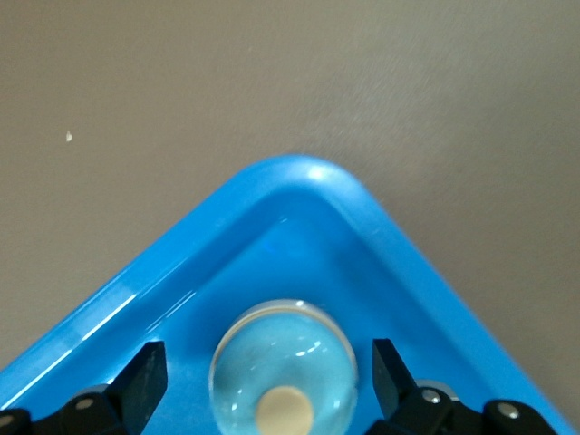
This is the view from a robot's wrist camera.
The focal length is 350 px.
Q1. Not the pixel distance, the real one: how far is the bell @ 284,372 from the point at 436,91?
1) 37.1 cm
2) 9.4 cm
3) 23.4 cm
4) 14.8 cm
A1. 4)

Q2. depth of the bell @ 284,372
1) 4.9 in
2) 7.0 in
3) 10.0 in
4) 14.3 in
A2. 1)

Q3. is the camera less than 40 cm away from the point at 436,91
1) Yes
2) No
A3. 1)

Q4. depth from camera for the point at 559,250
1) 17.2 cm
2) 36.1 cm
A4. 1)

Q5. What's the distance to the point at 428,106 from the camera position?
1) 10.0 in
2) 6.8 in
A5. 2)

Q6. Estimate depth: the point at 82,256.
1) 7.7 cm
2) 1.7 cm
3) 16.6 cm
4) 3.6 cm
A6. 3)

